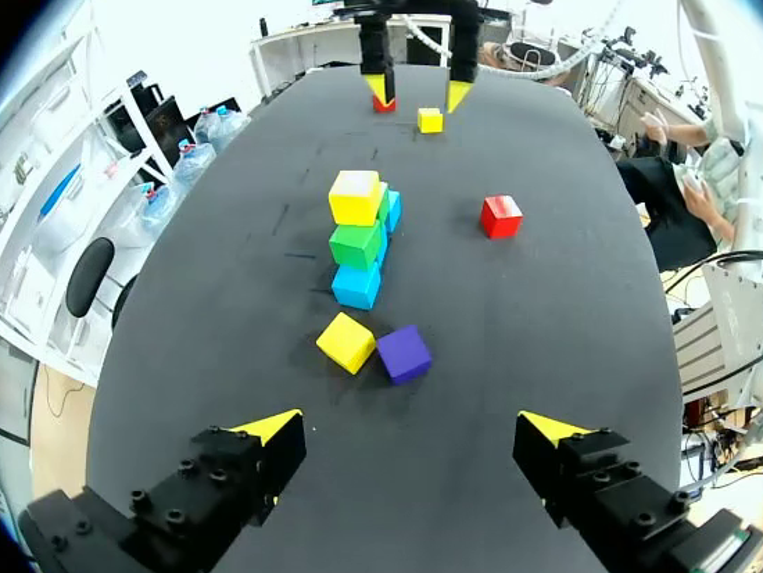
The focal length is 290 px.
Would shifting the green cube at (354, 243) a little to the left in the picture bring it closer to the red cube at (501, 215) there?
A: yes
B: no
B
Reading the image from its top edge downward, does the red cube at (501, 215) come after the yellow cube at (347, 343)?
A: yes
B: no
B
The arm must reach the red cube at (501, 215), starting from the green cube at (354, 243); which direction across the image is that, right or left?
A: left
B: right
B
